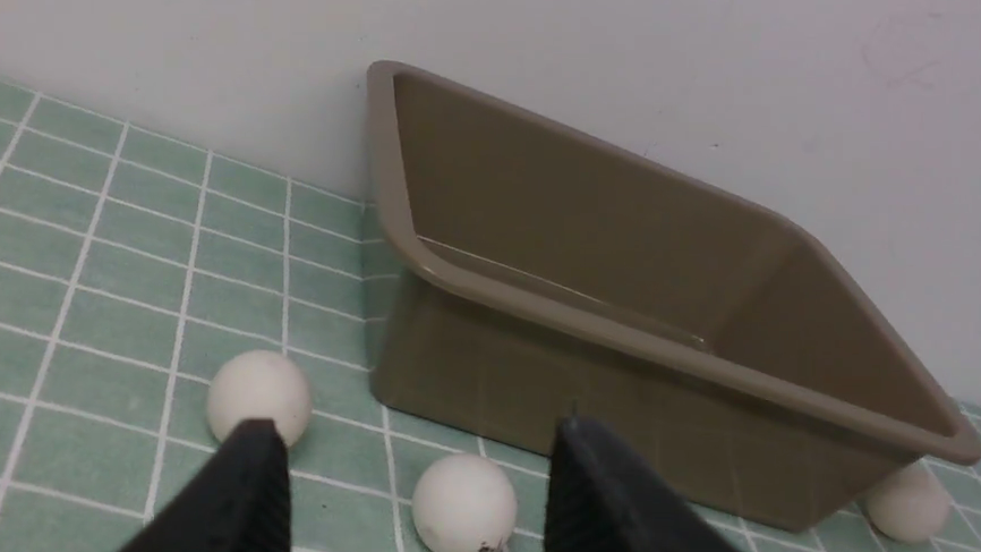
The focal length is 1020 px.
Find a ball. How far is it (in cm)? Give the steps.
Location: (467, 507)
Edge pixels: (414, 524), (513, 491)
Size in pixels = √((513 - 414)² + (524 - 491)²) = 104 px
Actual size ≈ 4.0 cm
Depth = focal length · actual size / size in pixels = 1020 · 4.0 / 104 = 39.2 cm
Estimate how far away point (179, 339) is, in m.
0.44
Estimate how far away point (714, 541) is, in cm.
8.8
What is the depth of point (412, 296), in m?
0.42
